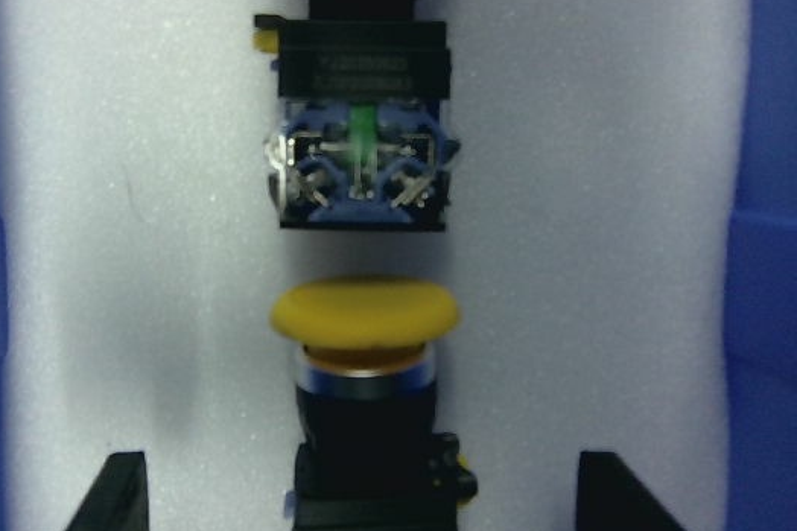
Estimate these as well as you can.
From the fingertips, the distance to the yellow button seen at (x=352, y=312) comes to 4.1 centimetres.
